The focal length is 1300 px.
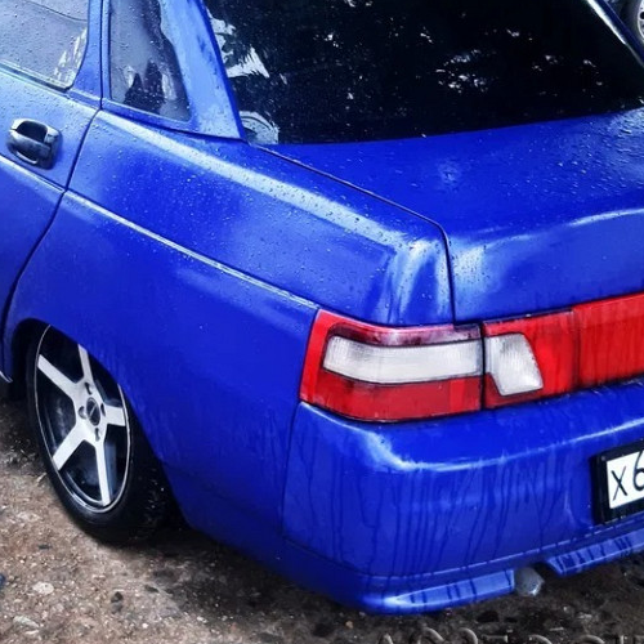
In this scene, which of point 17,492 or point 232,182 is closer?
point 232,182

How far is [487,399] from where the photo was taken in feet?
7.90

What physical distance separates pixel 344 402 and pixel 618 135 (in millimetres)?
1009

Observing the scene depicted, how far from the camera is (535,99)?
3.08 metres

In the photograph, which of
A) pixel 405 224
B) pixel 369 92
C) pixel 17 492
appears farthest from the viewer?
pixel 17 492

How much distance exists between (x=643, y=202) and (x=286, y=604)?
1.31 meters

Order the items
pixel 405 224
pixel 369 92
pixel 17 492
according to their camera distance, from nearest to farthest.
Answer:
pixel 405 224 → pixel 369 92 → pixel 17 492

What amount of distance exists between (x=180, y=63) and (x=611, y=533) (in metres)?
1.35

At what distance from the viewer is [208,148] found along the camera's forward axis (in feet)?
8.91

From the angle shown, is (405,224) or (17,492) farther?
(17,492)

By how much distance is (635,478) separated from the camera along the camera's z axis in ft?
8.32

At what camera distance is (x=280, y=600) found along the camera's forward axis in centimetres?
316

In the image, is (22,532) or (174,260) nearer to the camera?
(174,260)

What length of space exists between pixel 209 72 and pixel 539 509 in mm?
1156

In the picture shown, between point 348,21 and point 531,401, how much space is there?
108cm

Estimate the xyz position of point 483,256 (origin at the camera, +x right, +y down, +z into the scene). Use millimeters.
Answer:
(293, -118, 2346)

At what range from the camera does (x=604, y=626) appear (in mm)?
3087

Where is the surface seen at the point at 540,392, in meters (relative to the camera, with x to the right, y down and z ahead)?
(0.41, 0.13, 2.44)

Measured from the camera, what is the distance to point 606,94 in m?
3.20

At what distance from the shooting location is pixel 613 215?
97.7 inches

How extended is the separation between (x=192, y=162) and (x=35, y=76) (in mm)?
746

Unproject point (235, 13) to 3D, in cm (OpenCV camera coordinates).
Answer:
(-19, -69, 289)

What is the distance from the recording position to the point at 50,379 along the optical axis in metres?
3.36
